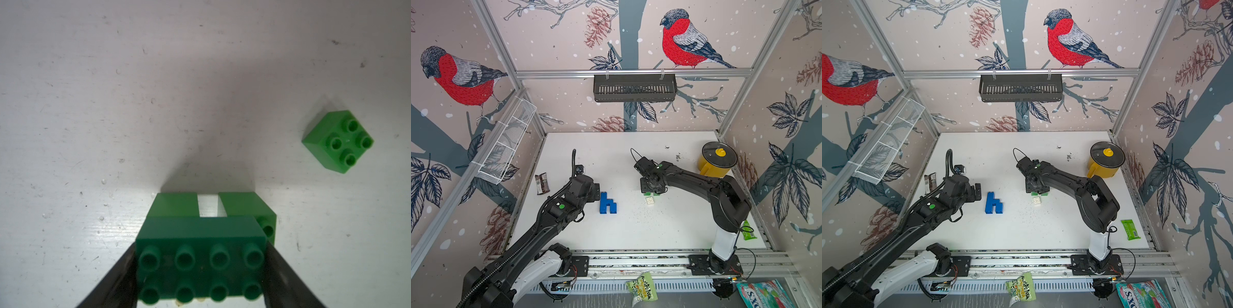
(1) Find out if the point at (276,246) is farther than 9cm from the camera
Solution: Yes.
(2) Find out if the long green studded plastic brick located at (200,256) is farther than 19cm from the camera
Solution: No.
(3) Find out if the point at (185,163) is farther than 8cm from the camera
Solution: Yes.
(4) Find out if the point at (268,14) is farther than 25cm from the camera
Solution: No.
